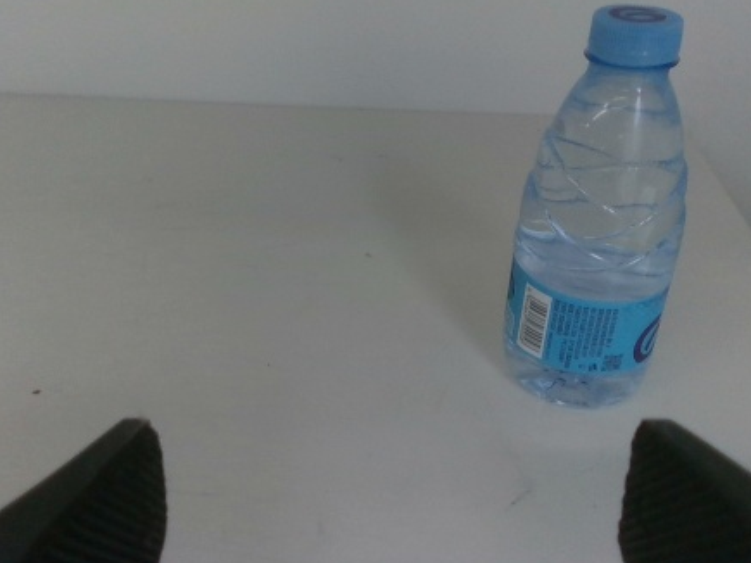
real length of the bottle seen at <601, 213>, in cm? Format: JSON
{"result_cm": 16.4}
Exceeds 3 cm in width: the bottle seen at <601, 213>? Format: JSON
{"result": true}
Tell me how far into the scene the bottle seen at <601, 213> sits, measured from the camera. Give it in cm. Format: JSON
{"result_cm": 29.5}
